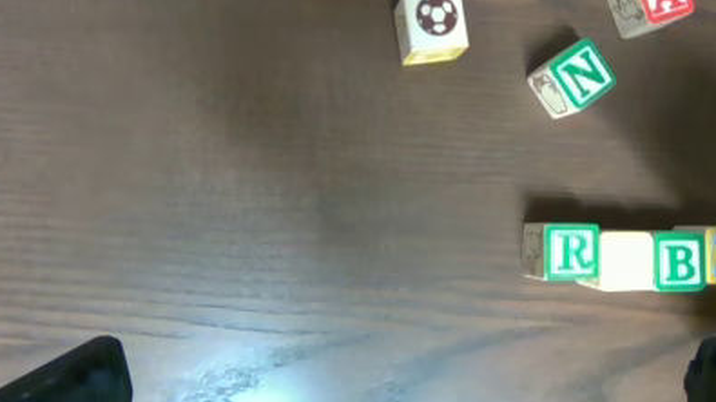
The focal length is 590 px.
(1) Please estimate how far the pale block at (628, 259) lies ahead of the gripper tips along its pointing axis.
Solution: 0.179 meters
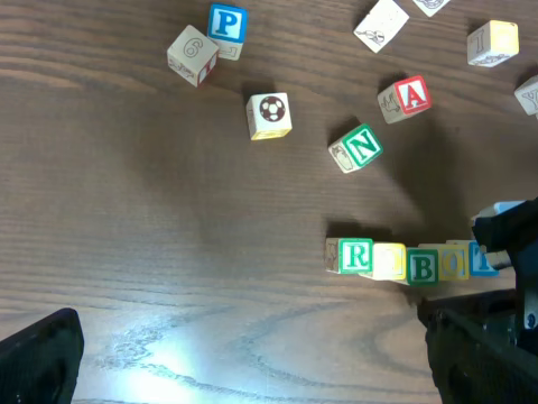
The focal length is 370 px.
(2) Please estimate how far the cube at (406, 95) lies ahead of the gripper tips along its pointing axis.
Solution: 0.254 meters
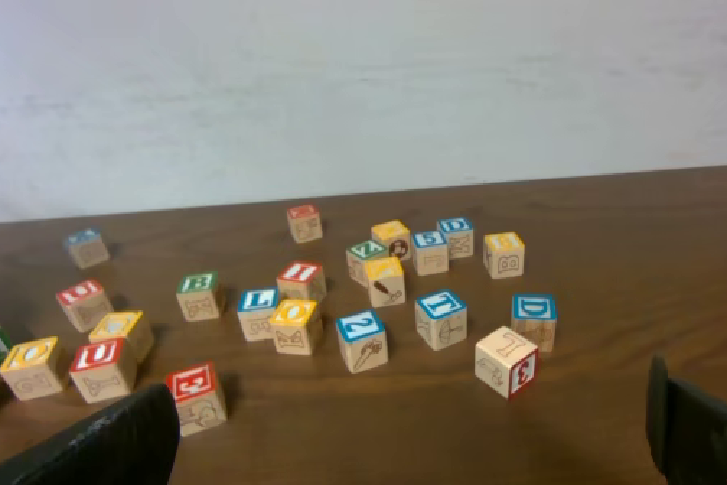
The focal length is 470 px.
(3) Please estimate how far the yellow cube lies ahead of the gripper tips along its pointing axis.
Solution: 0.188 meters
